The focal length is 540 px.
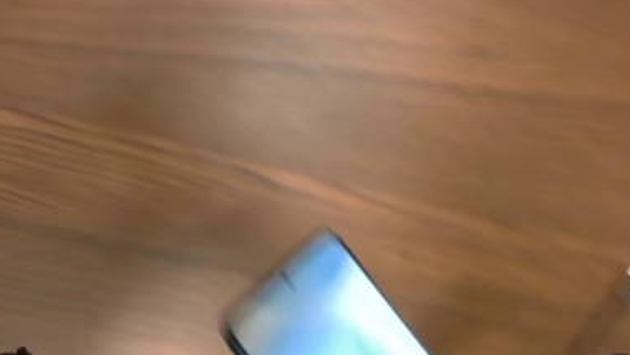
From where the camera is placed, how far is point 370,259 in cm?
40.7

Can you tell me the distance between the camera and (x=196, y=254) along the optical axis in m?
0.378

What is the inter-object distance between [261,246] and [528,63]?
0.241 metres

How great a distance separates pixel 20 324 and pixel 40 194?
9.2 centimetres

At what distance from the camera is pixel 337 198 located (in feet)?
1.295

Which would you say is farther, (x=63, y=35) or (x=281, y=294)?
(x=63, y=35)

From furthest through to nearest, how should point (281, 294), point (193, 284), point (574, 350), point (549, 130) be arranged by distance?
point (574, 350) → point (549, 130) → point (193, 284) → point (281, 294)

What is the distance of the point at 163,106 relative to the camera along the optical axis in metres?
0.360

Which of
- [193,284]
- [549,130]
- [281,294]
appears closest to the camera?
[281,294]

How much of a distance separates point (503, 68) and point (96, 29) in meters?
0.288

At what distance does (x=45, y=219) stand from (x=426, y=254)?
27.5 centimetres

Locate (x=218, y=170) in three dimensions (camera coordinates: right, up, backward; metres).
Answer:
(-0.068, 0.005, -0.374)

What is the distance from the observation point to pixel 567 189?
0.434 m

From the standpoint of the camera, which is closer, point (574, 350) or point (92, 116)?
point (92, 116)

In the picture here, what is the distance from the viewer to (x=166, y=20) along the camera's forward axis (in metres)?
0.354

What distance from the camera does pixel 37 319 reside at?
362mm

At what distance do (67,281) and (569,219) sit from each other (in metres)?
0.385

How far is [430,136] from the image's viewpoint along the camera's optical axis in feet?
1.322

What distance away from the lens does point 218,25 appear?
36.1 centimetres

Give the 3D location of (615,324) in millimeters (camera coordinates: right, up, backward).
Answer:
(258, -126, -463)

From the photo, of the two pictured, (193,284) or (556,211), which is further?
(556,211)

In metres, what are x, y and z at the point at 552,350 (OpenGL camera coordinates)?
(0.200, -0.146, -0.453)

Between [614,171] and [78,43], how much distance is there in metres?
0.413
